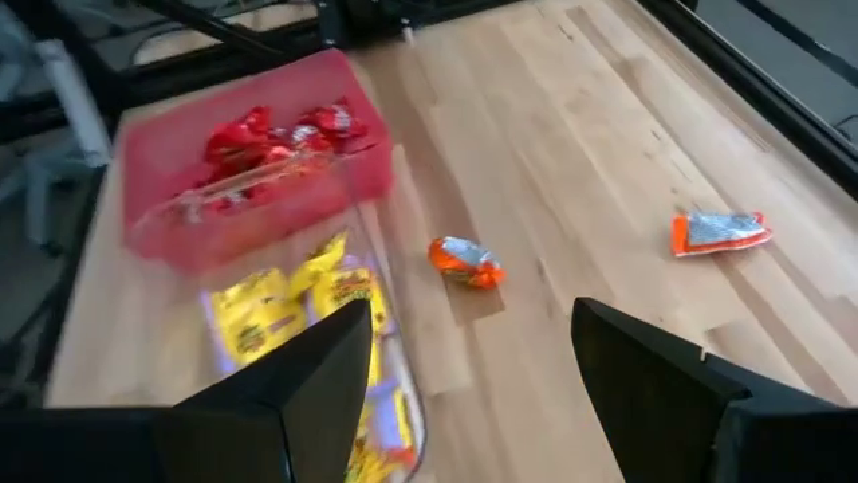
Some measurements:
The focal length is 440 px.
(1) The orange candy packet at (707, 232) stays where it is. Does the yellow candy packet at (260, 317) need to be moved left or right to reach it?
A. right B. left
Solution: A
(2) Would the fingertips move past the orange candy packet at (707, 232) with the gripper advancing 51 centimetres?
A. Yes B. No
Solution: A
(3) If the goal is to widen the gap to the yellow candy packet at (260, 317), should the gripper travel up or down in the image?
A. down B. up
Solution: B
